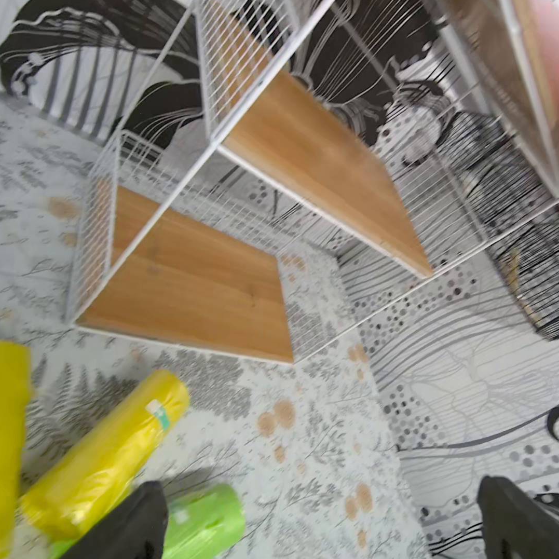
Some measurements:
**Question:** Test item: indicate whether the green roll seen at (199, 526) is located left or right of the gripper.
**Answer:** Should be left.

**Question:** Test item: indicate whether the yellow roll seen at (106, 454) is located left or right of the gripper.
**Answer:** Should be left.

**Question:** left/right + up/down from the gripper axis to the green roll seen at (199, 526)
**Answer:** The alignment correction needed for the green roll seen at (199, 526) in the end effector's frame is 10.1 centimeters left and 20.8 centimeters down.

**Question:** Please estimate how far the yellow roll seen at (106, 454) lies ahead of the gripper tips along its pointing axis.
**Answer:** Estimated 12.6 centimeters.

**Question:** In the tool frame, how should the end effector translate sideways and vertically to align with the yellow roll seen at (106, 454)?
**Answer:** Move the gripper 16.3 centimeters left and 13.6 centimeters down.

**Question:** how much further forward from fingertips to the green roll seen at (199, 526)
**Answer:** Still 11.9 centimeters.

